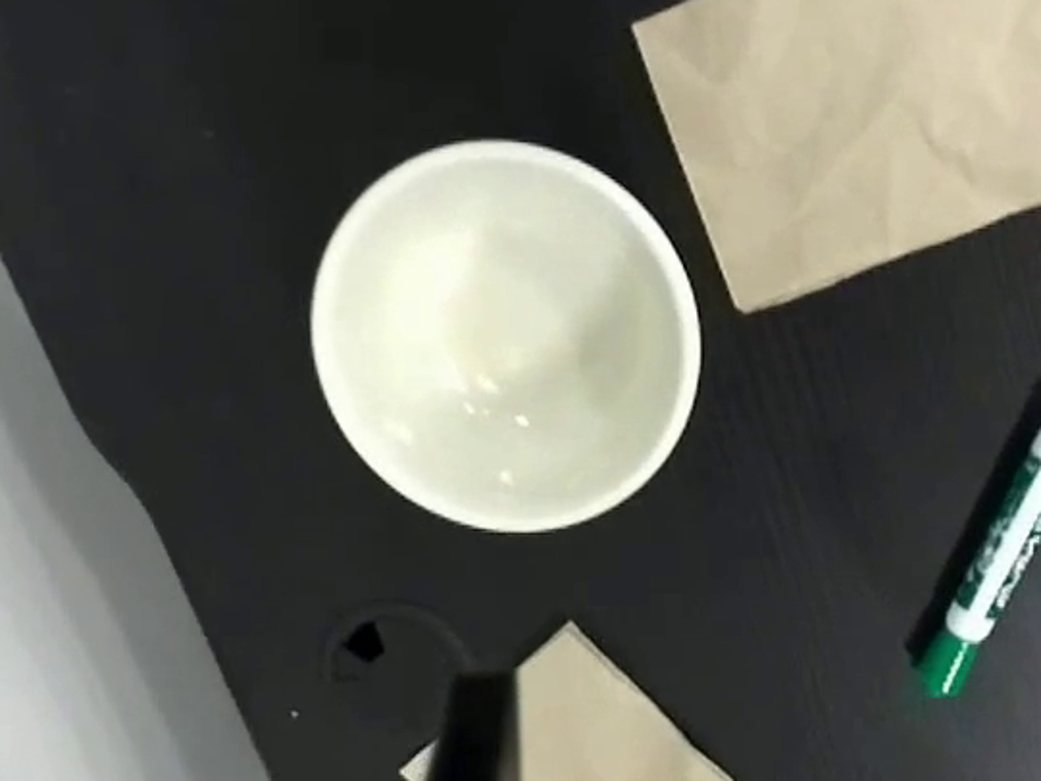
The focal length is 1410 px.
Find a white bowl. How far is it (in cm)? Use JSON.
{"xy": [503, 335], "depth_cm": 50.5}
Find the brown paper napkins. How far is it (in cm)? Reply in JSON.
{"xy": [930, 79], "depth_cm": 46.6}
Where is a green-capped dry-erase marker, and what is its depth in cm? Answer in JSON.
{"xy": [1013, 551], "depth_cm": 51.2}
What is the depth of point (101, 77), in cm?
50.3
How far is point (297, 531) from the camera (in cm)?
55.8
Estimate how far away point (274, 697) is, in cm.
58.7
